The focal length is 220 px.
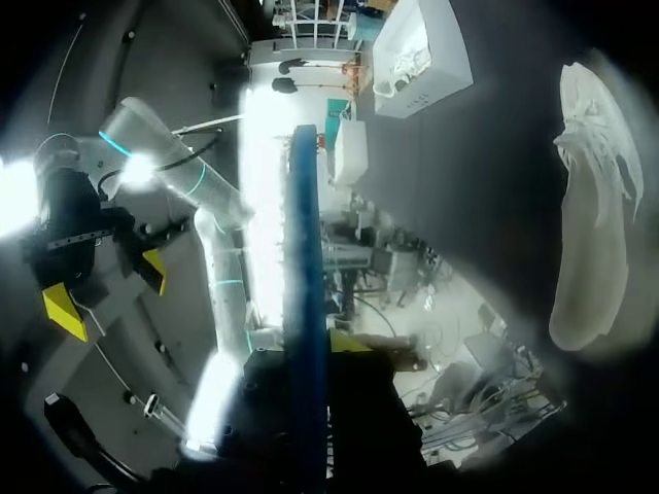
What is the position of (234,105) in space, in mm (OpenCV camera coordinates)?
(-1877, -3085, 3627)

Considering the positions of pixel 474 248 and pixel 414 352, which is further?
pixel 414 352

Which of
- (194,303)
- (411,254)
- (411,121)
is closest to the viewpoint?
(411,121)

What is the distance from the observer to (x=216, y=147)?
3746 millimetres

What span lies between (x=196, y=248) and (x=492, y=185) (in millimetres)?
4055

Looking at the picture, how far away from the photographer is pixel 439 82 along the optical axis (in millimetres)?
293

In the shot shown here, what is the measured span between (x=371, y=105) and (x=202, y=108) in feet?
12.015

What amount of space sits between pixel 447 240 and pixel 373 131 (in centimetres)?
76.7

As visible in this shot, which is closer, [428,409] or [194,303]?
[428,409]

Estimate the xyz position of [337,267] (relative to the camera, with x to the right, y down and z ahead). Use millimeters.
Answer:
(162, 186, 2329)

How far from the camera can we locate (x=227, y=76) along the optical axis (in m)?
3.348

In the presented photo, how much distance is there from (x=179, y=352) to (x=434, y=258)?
11.988 feet

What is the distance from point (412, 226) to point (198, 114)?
13.348ft

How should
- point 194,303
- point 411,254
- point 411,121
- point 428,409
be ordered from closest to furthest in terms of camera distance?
point 411,121 → point 428,409 → point 411,254 → point 194,303

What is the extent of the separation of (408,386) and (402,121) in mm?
2525

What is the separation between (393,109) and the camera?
526 mm

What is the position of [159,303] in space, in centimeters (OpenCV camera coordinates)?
(-227.6, 74.6, 234.9)

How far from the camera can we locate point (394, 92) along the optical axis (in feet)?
1.485

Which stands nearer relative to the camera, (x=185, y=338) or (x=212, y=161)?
(x=185, y=338)

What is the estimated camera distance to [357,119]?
1268mm

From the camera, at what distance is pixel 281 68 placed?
3378 millimetres

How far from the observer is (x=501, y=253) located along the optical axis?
26.3 cm

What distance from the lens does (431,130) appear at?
1.456 feet
